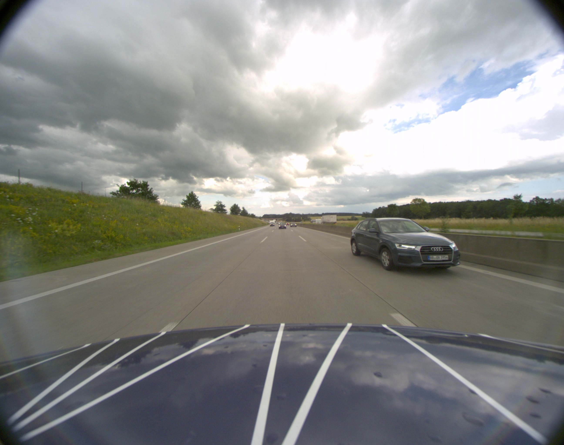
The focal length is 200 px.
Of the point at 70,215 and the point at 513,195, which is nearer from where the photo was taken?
the point at 70,215

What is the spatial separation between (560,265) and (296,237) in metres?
17.0

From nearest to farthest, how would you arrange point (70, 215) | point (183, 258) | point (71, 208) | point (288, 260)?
point (288, 260)
point (183, 258)
point (70, 215)
point (71, 208)

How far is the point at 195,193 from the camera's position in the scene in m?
59.4

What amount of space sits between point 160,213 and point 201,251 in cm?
2047

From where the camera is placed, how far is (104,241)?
14.2 meters

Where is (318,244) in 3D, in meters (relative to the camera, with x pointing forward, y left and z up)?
(13.79, -2.45, -1.40)

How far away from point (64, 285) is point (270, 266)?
6.19m

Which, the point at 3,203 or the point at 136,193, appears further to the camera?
the point at 136,193

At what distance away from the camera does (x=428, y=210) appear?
2087 inches

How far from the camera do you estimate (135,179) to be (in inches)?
1433

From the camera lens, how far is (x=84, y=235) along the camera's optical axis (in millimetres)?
13420

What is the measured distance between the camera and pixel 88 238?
43.0 feet

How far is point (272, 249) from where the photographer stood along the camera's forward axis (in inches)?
473

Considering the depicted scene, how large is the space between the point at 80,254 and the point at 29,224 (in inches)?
142

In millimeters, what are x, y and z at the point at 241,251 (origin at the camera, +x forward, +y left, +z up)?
(11564, 2444, -1588)

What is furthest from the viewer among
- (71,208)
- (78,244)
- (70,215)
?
(71,208)

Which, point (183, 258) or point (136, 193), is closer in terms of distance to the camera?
point (183, 258)

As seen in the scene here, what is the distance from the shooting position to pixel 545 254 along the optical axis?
15.6 feet

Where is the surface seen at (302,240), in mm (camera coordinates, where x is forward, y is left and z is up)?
(17156, -1686, -1354)

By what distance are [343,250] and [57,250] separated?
1574cm

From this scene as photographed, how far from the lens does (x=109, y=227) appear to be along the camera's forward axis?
15950mm

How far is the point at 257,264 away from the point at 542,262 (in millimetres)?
7931
